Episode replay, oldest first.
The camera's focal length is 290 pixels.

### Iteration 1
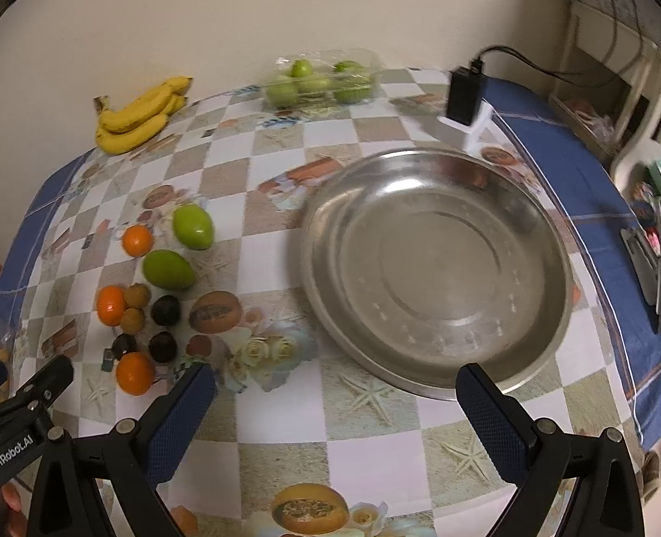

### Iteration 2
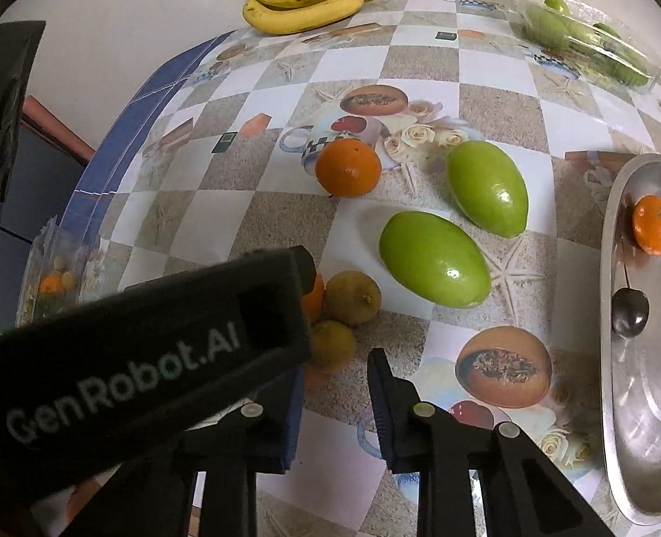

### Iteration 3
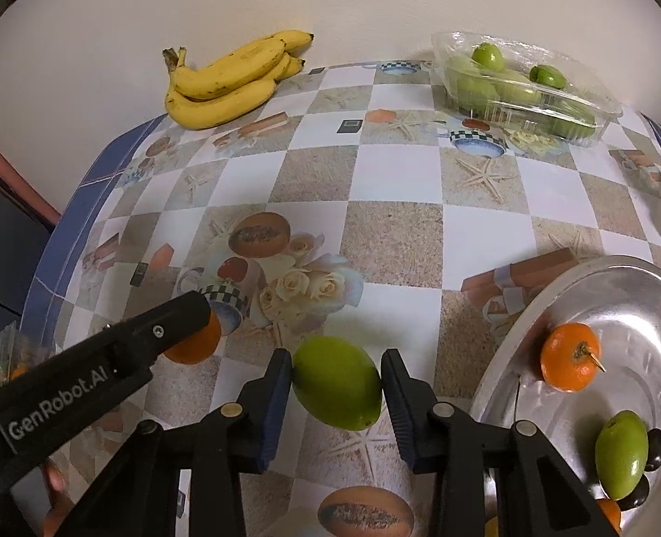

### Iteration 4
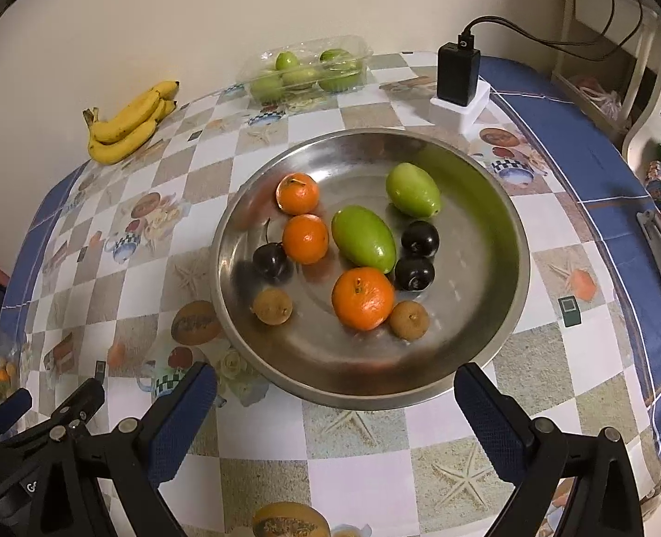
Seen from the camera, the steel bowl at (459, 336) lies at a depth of 17.6cm.
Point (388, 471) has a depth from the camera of 14.4cm.
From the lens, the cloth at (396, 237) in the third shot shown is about 18.2cm away.
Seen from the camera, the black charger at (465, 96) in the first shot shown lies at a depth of 26.1cm.
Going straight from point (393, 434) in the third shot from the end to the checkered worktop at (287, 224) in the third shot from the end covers 14.1cm.
